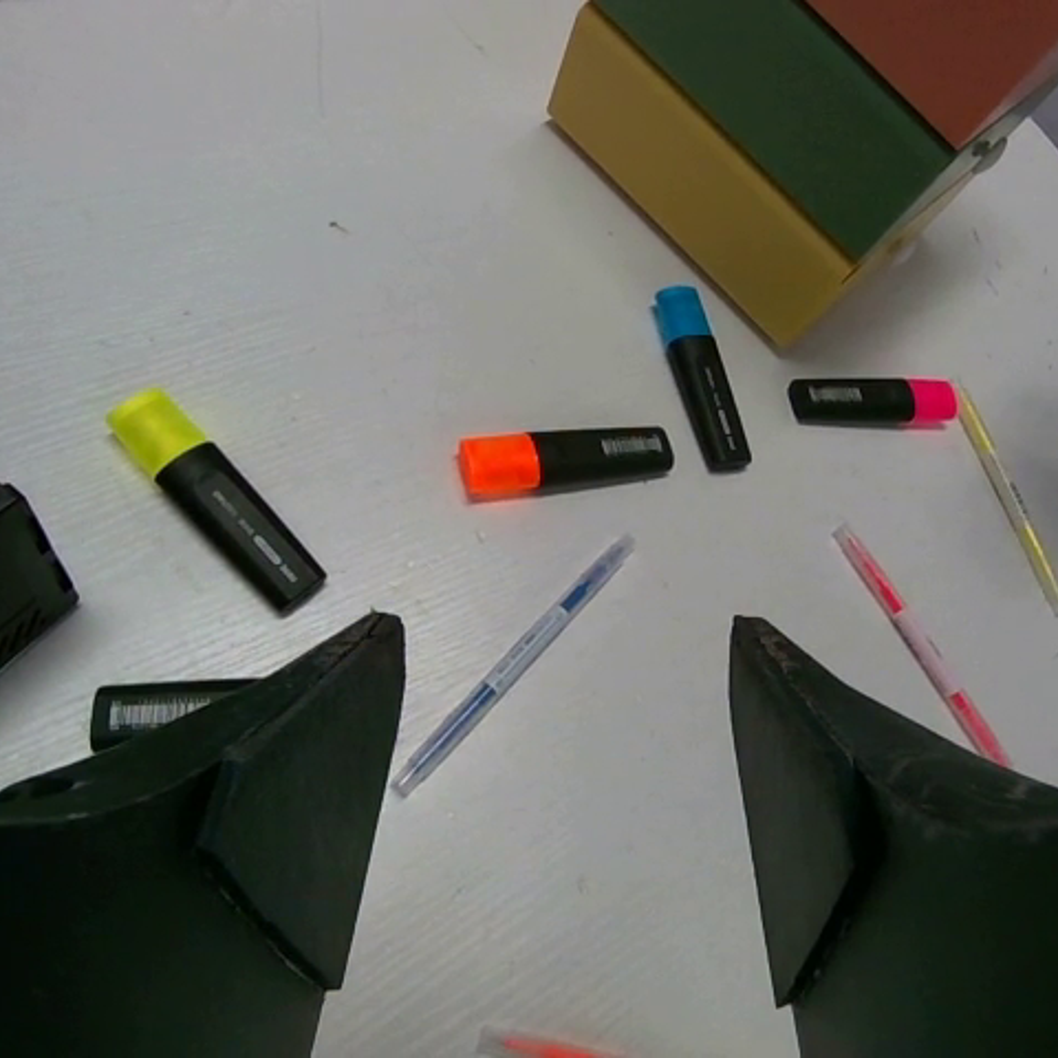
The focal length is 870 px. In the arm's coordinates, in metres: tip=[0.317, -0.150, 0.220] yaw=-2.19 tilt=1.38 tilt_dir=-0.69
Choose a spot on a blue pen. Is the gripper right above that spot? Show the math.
Blue pen: pixel (474, 706)
Spot straight below the gripper: (391, 823)
Offset right in the picture ~ 0.028 m
Offset up in the picture ~ 0.047 m
Picture right, in the arm's axes = (cos(yaw), sin(yaw)) = (cos(-2.19), sin(-2.19)) = (-0.580, -0.814)
Picture up, in the arm's axes = (-sin(yaw), cos(yaw)) = (0.814, -0.580)
Move = offset right * picture right + offset up * picture up = 0.028 * (-0.580, -0.814) + 0.047 * (0.814, -0.580) = (0.022, -0.050) m
Target = tip + move = (0.317, -0.150) + (0.022, -0.050) = (0.339, -0.200) m
Distance to move = sqrt(0.022**2 + (-0.050)**2) = 0.055 m
Lined up (within 0.02 m)? 0.055 >= 0.02, so no
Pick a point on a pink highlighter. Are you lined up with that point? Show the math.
Pink highlighter: pixel (823, 402)
Spot straight below the gripper: (391, 823)
Offset right in the picture ~ 0.205 m
Offset up in the picture ~ 0.231 m
Picture right, in the arm's axes = (cos(yaw), sin(yaw)) = (cos(-2.19), sin(-2.19)) = (-0.580, -0.814)
Picture up, in the arm's axes = (-sin(yaw), cos(yaw)) = (0.814, -0.580)
Move = offset right * picture right + offset up * picture up = 0.205 * (-0.580, -0.814) + 0.231 * (0.814, -0.580) = (0.069, -0.301) m
Target = tip + move = (0.317, -0.150) + (0.069, -0.301) = (0.386, -0.451) m
Distance to move = sqrt(0.069**2 + (-0.301)**2) = 0.309 m
Lined up (within 0.02 m)? 0.309 >= 0.02, so no
